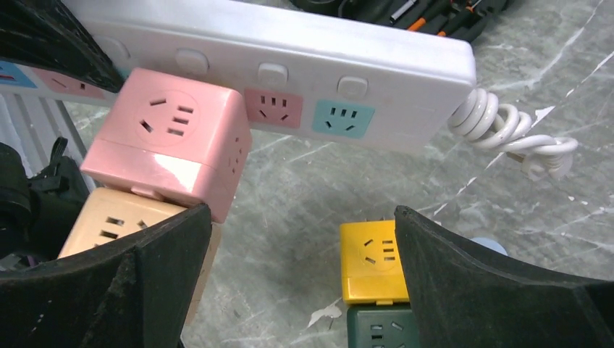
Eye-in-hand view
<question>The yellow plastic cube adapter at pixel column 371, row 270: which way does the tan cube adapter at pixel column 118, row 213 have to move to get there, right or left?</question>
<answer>right</answer>
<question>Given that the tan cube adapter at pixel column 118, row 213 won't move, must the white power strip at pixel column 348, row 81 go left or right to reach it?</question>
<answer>left</answer>
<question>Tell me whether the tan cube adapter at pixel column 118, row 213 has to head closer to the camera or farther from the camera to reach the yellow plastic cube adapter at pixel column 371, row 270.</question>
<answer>farther</answer>
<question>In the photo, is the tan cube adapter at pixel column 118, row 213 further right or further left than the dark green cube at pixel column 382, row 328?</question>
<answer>left</answer>
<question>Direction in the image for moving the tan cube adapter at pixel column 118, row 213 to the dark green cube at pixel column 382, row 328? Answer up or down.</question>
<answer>down</answer>
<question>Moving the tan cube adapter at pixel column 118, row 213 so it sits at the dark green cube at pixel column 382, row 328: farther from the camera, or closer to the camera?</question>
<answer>farther</answer>
